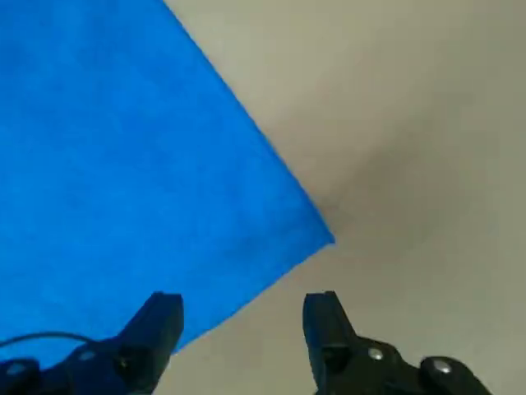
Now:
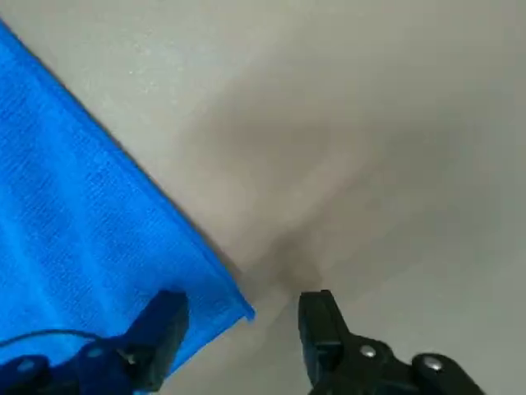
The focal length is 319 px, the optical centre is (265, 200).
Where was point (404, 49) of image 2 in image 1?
[435, 92]
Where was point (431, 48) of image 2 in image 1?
[450, 92]
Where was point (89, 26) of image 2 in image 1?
[261, 71]
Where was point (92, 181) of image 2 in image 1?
[248, 158]
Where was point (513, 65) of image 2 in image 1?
[495, 104]
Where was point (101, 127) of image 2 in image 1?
[258, 127]
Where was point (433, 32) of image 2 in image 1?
[452, 83]
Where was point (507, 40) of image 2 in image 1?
[492, 90]
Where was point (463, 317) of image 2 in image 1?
[461, 256]
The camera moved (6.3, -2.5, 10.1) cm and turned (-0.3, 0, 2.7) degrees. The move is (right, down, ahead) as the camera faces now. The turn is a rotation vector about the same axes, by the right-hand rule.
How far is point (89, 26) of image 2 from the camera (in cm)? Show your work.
Match in image 1: (261, 71)
Lens distortion: small
Corrected for the turn = (261, 71) rotated by (0.3, 0, -2.7) degrees = (255, 69)
Shift in x = 255 - 89 = 166 px
Pixels from centre = 255 - 265 = -10 px
Depth = (focal length × move right - pixels from centre × move ahead) / shift = (319 × 6.3 - (-10) × 10.1) / 166 = (2009.7 - (-101)) / 166 = 2110.7 / 166 = 12.7 cm
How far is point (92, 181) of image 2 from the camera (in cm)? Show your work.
Match in image 1: (248, 158)
Lens distortion: small
Corrected for the turn = (248, 158) rotated by (0.3, 0, -2.7) degrees = (246, 157)
Shift in x = 246 - 92 = 154 px
Pixels from centre = 246 - 265 = -19 px
Depth = (focal length × move right - pixels from centre × move ahead) / shift = (319 × 6.3 - (-19) × 10.1) / 154 = (2009.7 - (-191.9)) / 154 = 2201.6 / 154 = 14.3 cm
